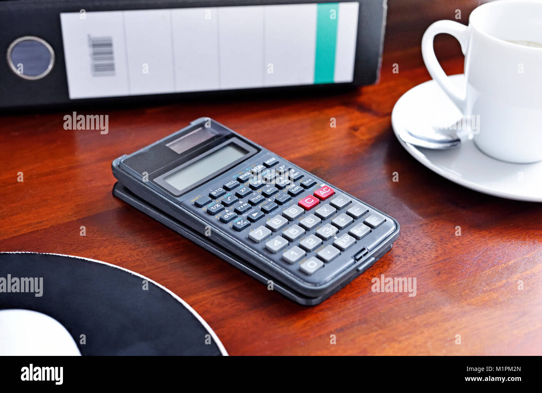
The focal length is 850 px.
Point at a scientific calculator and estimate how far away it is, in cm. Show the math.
Position in the image: (255, 211)
Opposite edges: (121, 156), (374, 261)
Size in the image = √((374 − 121)² + (261 − 156)²) = 274 px
True size ≈ 12.3 cm
Distance = focal length × true size ÷ size in the image = 850 × 12.3 ÷ 274 = 38.2 cm
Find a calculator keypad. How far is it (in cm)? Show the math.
Position in the image: (293, 218)
Opposite edges: (197, 191), (379, 243)
Size in the image = √((379 − 197)² + (243 − 191)²) = 189 px
True size ≈ 8.4 cm
Distance = focal length × true size ÷ size in the image = 850 × 8.4 ÷ 189 = 37.8 cm
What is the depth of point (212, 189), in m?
0.392
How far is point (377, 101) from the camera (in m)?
0.496
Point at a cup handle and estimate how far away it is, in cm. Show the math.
Position in the image: (433, 61)
Opposite edges: (440, 21), (462, 113)
Size in the image = √((462 − 440)² + (113 − 21)²) = 95 px
True size ≈ 4.9 cm
Distance = focal length × true size ÷ size in the image = 850 × 4.9 ÷ 95 = 43.8 cm
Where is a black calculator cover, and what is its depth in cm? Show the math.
Position in the image: (235, 239)
Opposite edges: (114, 163), (361, 271)
Size in the image = √((361 − 114)² + (271 − 163)²) = 270 px
True size ≈ 11.9 cm
Distance = focal length × true size ÷ size in the image = 850 × 11.9 ÷ 270 = 37.5 cm
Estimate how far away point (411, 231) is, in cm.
39.7
